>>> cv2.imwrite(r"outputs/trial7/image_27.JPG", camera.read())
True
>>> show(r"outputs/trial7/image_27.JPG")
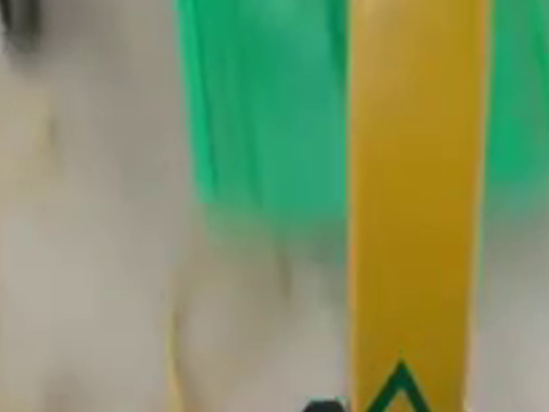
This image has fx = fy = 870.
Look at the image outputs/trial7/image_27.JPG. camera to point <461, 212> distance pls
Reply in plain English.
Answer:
Approximately 0.064 meters.
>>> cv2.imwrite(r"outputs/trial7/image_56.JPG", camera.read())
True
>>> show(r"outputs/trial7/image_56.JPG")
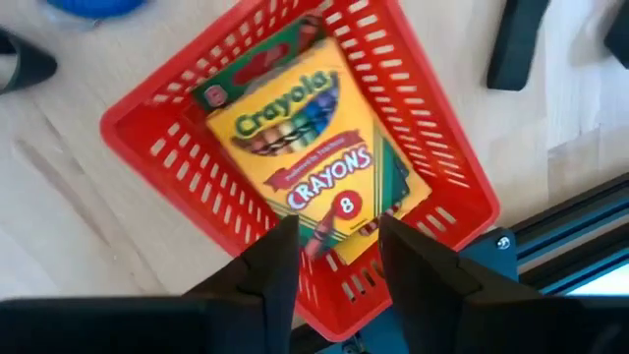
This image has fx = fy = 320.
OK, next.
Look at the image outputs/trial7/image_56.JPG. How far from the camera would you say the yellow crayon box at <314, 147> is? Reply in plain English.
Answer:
Around 0.164 meters.
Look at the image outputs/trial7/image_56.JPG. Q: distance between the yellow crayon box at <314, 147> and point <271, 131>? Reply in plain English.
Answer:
It's about 0.023 meters.
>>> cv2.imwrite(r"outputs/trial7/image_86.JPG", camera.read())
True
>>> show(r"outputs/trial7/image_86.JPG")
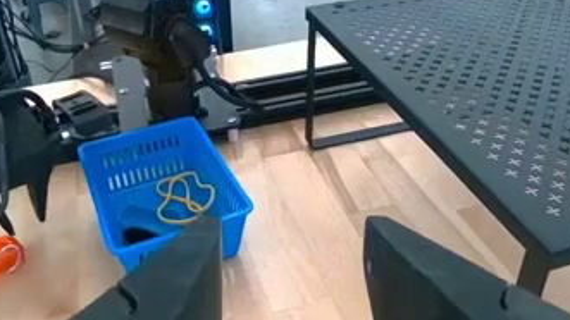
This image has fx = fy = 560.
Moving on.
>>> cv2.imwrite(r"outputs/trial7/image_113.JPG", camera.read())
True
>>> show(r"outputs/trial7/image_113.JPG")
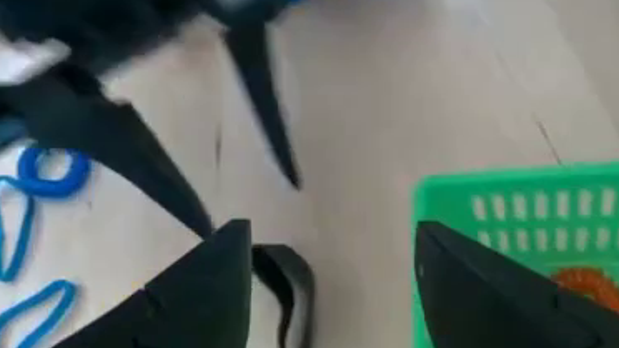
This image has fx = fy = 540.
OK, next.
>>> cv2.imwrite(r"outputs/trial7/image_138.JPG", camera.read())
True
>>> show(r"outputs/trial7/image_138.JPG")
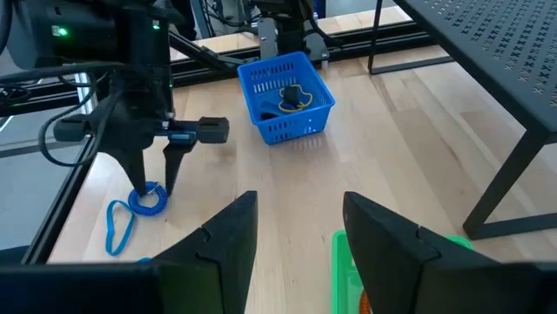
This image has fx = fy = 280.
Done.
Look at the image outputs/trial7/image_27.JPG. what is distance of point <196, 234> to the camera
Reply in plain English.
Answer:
About 0.283 meters from the camera.
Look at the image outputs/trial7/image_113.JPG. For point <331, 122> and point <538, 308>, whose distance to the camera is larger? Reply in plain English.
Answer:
Point <331, 122> sits farther back.
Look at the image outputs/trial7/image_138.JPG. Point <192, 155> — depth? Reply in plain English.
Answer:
About 0.425 meters from the camera.
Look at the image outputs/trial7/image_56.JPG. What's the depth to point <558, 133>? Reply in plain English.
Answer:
That's 0.231 meters.
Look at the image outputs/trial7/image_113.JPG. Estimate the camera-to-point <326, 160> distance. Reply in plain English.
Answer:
Roughly 0.283 meters.
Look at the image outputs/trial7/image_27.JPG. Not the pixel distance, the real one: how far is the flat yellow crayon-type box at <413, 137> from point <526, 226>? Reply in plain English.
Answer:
0.225 meters
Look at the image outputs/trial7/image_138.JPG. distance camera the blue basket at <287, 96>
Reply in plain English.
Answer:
Approximately 0.450 meters.
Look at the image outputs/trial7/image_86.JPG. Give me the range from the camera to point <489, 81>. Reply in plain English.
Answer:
Close to 0.386 meters.
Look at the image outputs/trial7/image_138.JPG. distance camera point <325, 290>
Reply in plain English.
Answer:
The depth is 0.277 meters.
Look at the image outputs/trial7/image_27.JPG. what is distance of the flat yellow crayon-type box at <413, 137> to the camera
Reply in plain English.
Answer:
Looks like 0.063 meters.
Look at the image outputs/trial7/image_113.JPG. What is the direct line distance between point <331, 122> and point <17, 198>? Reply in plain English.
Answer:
Looks like 0.217 meters.
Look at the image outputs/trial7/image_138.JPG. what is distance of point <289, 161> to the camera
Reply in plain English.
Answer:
Maybe 0.392 meters.
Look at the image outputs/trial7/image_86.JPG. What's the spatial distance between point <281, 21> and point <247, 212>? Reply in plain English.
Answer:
Around 2.469 meters, point to point.
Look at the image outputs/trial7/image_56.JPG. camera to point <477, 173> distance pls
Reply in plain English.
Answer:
I'd estimate 0.151 meters.
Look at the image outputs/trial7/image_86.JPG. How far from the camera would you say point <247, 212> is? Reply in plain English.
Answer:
About 0.429 meters from the camera.
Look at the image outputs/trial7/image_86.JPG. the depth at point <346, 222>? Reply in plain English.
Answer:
Maybe 0.500 meters.
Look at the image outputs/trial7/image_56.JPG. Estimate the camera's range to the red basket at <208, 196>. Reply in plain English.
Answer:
The camera is 0.137 meters from the red basket at <208, 196>.
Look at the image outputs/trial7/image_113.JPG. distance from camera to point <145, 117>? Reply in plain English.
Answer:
Its depth is about 0.343 meters.
